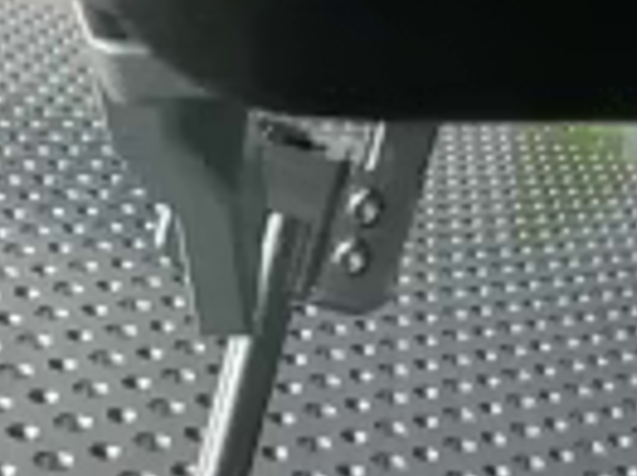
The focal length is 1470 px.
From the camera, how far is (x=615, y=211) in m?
0.68

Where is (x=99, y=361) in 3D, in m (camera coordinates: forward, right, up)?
(0.409, -0.060, -0.034)

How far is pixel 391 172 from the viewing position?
0.624ft

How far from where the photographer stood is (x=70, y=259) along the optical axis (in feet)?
1.53

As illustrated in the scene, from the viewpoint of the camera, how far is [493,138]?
0.75 metres

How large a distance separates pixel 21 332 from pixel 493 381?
145 millimetres

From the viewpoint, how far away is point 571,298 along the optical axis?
0.55 m

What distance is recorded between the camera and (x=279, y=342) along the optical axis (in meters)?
0.20

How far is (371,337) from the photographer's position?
0.47 metres

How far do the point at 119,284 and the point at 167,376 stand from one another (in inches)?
2.28

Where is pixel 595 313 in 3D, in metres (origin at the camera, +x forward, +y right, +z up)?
(0.537, 0.102, -0.028)

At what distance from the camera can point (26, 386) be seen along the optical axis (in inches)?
14.95

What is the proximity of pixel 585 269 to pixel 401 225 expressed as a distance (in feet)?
1.32

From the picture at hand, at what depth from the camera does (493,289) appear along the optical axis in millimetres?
537

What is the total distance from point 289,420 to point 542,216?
0.891 feet

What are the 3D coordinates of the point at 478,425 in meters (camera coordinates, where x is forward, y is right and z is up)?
(0.422, 0.046, -0.054)
